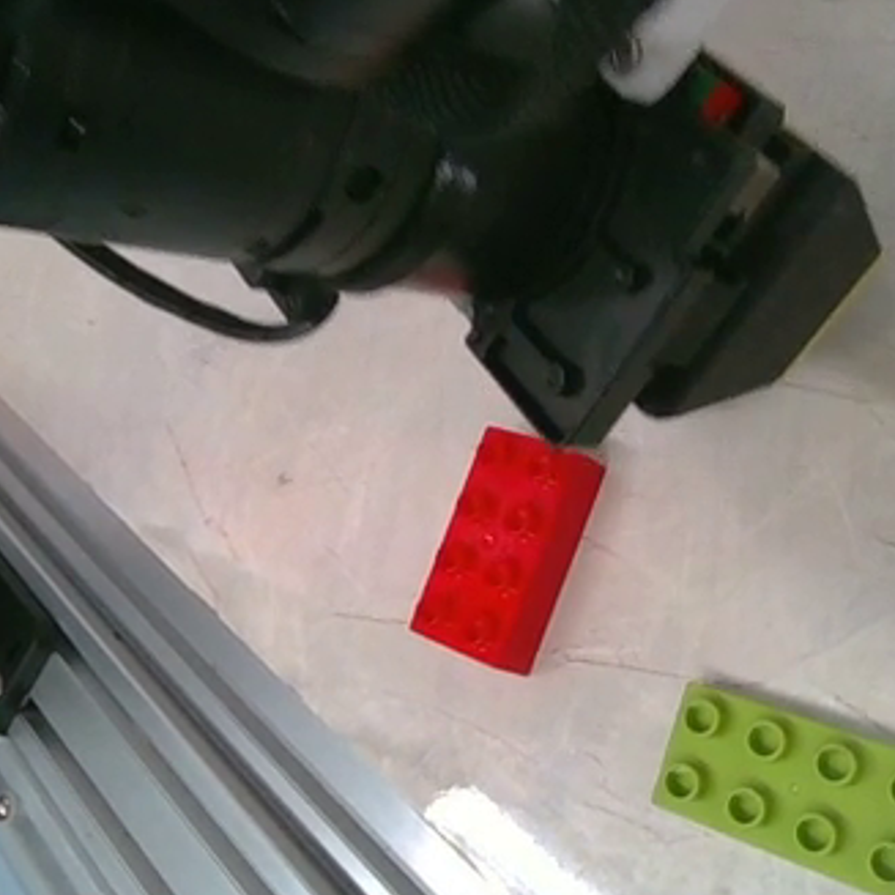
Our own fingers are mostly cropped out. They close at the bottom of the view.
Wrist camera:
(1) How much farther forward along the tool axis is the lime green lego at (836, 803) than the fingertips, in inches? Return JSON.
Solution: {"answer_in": 4.5}
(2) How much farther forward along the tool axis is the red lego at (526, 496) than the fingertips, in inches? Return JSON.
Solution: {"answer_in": 7.8}
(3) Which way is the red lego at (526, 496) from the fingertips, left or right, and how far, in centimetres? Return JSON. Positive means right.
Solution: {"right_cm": 3.5}
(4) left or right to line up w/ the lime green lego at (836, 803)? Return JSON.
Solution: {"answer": "right"}
